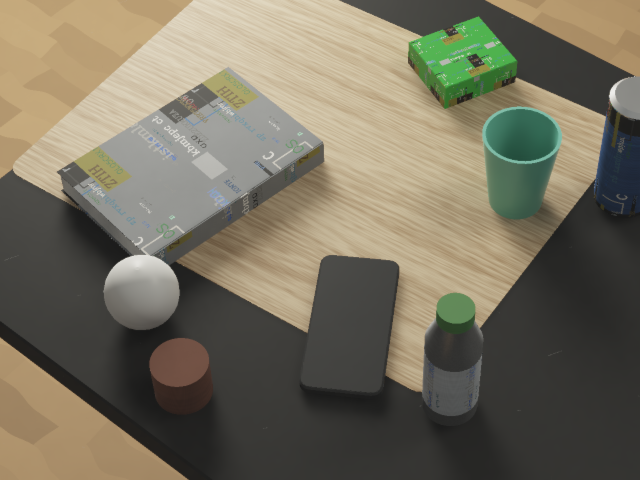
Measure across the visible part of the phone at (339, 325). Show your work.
Real size ≈ 7.0 cm
Endpoints: (310, 321), (390, 332)
Apparent size = √((390 − 310)² + (332 − 321)²) = 81 px
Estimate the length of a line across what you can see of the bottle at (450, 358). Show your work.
Real size ≈ 4.5 cm
Endpoints: (424, 358), (481, 360)
Apparent size = √((481 − 424)² + (360 − 358)²) = 57 px
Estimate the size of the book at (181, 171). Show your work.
Real size ≈ 20.9 cm
Endpoints: (100, 226), (279, 107)
Apparent size = √((279 − 100)² + (226 − 107)²) = 215 px
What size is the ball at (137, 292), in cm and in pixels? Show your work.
Real size ≈ 6.3 cm
Endpoints: (104, 292), (179, 292)
Apparent size = 179 − 104 = 75 px
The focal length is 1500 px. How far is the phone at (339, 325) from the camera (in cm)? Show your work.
Distance from the camera = focal length × real size / apparent size = 1500 × 7.0 / 81 = 129.6 cm
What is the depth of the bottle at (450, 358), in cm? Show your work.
Distance from the camera = focal length × real size / apparent size = 1500 × 4.5 / 57 = 118.4 cm
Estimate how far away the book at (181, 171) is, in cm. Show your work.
Distance from the camera = focal length × real size / apparent size = 1500 × 20.9 / 215 = 145.8 cm
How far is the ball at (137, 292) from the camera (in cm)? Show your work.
Distance from the camera = focal length × real size / apparent size = 1500 × 6.3 / 75 = 126.0 cm
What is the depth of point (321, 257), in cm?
135.1
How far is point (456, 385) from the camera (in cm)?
118.7
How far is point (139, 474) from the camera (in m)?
2.159
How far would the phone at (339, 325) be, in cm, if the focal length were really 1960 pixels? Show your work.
Distance from the camera = focal length × real size / apparent size = 1960 × 7.0 / 81 = 169.4 cm
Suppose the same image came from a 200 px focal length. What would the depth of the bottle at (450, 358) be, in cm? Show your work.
Distance from the camera = focal length × real size / apparent size = 200 × 4.5 / 57 = 15.8 cm
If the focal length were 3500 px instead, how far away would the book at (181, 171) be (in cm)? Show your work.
Distance from the camera = focal length × real size / apparent size = 3500 × 20.9 / 215 = 340.2 cm
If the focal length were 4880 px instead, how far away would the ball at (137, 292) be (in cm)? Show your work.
Distance from the camera = focal length × real size / apparent size = 4880 × 6.3 / 75 = 409.9 cm
